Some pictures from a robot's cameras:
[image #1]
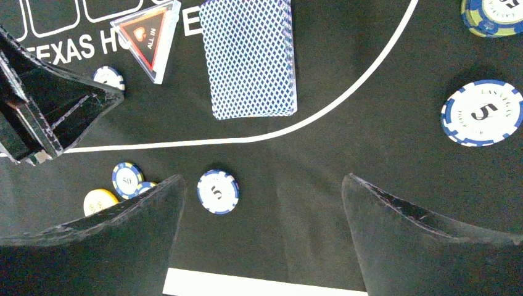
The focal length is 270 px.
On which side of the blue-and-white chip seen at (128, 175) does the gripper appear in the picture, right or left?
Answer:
right
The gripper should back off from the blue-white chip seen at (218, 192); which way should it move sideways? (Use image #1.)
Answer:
right
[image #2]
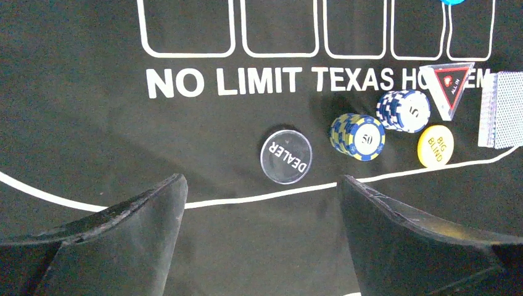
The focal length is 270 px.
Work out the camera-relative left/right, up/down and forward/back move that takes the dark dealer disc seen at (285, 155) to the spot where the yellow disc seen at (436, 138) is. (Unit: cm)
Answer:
17.7 right, then 1.8 up, then 5.3 forward
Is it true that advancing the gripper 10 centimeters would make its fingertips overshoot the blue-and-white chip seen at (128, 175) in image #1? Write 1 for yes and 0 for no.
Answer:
1
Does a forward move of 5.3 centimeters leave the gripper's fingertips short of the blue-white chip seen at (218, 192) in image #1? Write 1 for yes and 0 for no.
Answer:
0
